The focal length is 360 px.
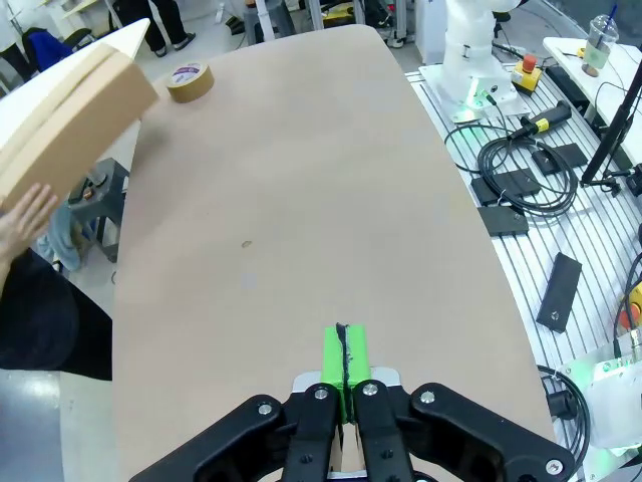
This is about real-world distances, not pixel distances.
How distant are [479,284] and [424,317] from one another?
0.305 feet

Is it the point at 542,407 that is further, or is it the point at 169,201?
the point at 169,201

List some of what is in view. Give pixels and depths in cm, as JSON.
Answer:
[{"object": "box", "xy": [61, 119], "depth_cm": 48.7}, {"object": "tape roll", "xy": [188, 81], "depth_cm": 71.9}]

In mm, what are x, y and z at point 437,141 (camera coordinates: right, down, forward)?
(210, -181, 593)

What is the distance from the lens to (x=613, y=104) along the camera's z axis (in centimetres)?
69.1

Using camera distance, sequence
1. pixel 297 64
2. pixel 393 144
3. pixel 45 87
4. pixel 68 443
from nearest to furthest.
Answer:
pixel 393 144 → pixel 297 64 → pixel 45 87 → pixel 68 443

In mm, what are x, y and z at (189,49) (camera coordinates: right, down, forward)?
(-1102, -1666, 2664)

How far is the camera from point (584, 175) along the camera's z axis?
0.574 m

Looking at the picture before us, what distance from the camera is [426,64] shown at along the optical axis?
6.839 ft

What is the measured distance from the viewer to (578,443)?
413 millimetres

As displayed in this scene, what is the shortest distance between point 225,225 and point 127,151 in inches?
77.94

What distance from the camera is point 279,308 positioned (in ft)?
1.600

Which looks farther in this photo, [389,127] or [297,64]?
[297,64]

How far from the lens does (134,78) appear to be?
0.541 m

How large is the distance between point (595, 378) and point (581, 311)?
5.28 inches

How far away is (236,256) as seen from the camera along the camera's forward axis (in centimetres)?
53.6

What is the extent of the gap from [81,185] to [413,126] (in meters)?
1.484

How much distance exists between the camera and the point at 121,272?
554 millimetres
